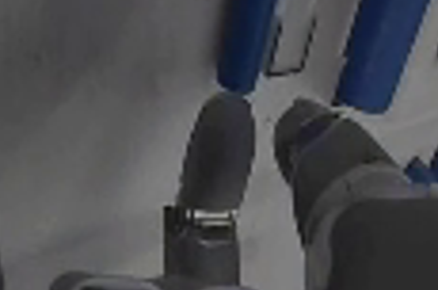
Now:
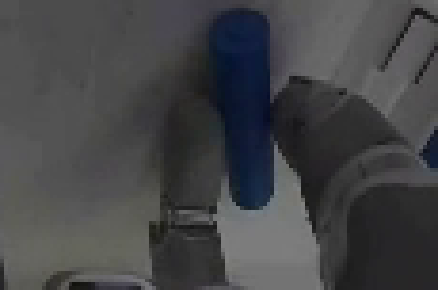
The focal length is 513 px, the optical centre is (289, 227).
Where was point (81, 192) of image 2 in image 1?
[59, 159]
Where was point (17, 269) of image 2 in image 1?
[18, 250]
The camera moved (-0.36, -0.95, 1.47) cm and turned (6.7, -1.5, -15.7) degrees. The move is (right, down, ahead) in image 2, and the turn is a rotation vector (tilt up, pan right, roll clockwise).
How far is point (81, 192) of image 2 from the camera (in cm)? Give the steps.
Same point in image 1: (59, 159)
Lens distortion: too large to triangulate
Estimated depth ≈ 13.5 cm
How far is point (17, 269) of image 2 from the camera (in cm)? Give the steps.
Same point in image 1: (18, 250)
Lens distortion: too large to triangulate
Estimated depth ≈ 13.8 cm
